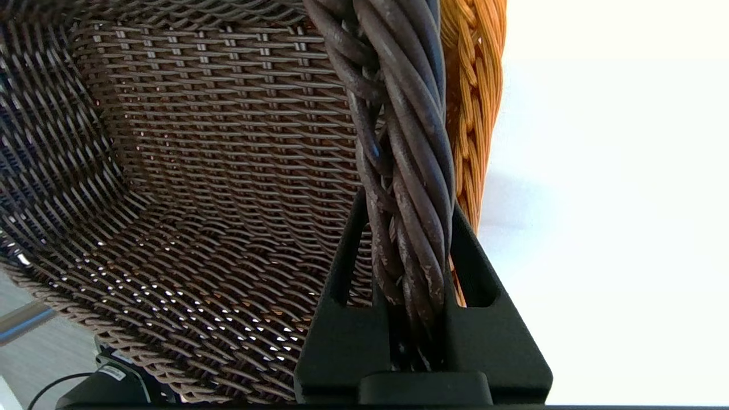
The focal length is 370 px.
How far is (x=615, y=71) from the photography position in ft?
0.736

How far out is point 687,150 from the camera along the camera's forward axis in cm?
22.4

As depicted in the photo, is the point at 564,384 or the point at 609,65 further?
the point at 564,384

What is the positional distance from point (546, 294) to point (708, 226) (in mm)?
109

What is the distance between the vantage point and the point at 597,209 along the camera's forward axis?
0.252 meters

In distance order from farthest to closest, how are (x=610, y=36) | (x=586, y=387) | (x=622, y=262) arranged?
(x=586, y=387)
(x=622, y=262)
(x=610, y=36)

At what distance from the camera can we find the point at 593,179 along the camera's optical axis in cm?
24.7

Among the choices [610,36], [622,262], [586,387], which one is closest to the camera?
[610,36]

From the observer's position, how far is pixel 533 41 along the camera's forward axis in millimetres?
236

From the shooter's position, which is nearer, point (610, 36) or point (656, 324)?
point (610, 36)

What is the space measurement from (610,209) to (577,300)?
0.245 feet

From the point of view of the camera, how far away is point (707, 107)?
21.4cm

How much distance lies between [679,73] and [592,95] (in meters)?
0.044

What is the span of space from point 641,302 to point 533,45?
0.196m

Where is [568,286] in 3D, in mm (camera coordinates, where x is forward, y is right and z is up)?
(277, 154, -60)

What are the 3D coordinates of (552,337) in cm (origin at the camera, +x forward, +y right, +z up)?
(29.5, 15.1, -10.5)

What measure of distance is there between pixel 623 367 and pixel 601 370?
0.015 metres

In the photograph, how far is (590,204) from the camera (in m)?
0.253

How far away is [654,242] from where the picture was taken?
24.6 centimetres

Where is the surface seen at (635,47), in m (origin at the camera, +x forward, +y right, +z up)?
(0.217, 0.161, 0.095)

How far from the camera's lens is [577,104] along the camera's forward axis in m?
0.237

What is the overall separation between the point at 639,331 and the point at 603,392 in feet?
0.211

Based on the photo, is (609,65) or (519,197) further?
(519,197)
